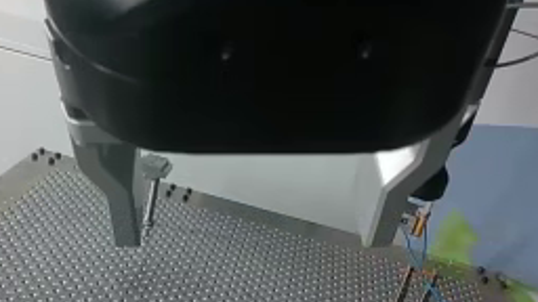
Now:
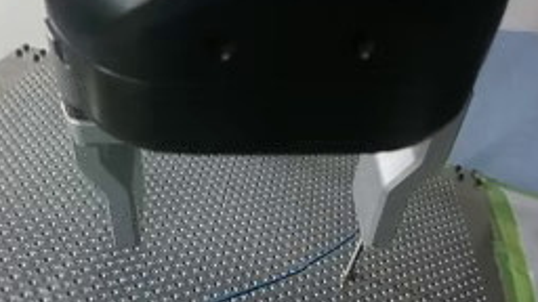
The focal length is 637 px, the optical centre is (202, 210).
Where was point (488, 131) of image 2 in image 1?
[509, 229]
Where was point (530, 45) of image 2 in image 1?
out of view
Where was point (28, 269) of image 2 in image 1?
out of view
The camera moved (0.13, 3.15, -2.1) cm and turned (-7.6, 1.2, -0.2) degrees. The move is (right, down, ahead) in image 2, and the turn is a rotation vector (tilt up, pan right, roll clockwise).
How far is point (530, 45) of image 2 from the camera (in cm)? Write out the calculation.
Same point in image 1: out of view, so can't triangulate
Estimated depth ≈ 137.8 cm
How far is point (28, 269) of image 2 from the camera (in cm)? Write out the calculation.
Same point in image 1: out of view, so can't triangulate
Estimated depth ≈ 65.8 cm
